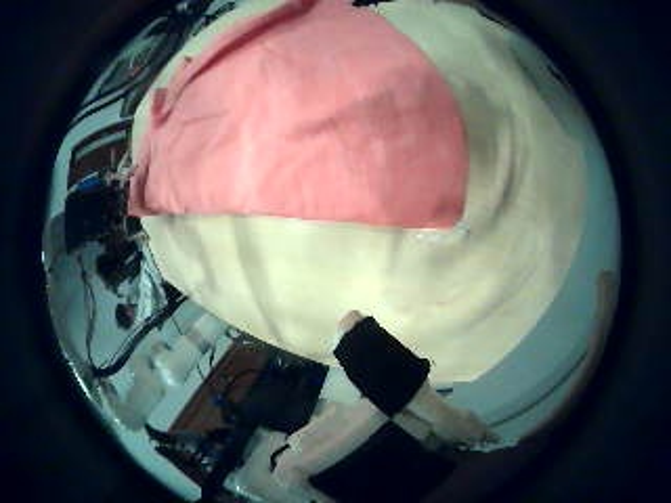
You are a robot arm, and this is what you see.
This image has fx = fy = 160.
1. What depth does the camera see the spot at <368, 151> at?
approximately 4.1 inches
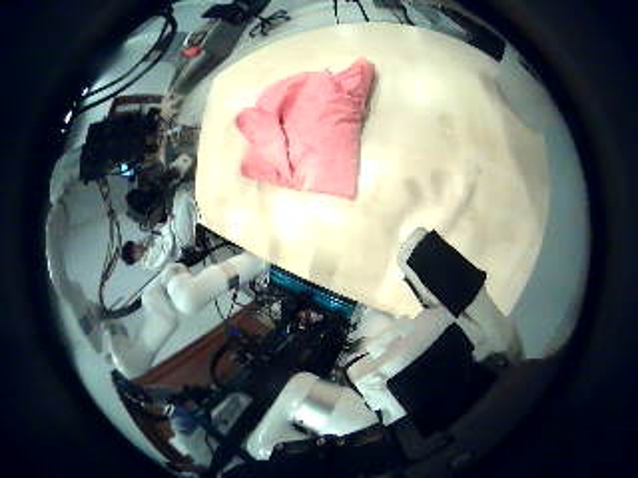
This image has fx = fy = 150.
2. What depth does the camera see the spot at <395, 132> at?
approximately 8.8 inches
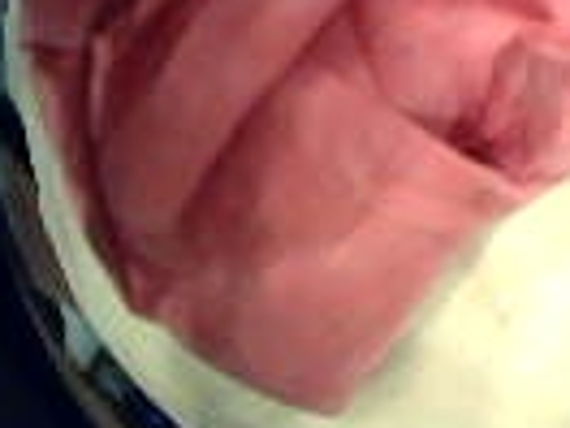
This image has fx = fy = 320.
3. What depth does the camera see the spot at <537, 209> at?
approximately 5.3 inches
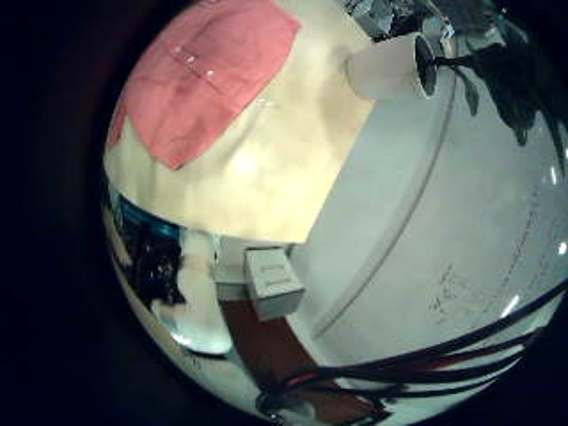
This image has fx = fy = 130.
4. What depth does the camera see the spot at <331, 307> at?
approximately 31.2 inches
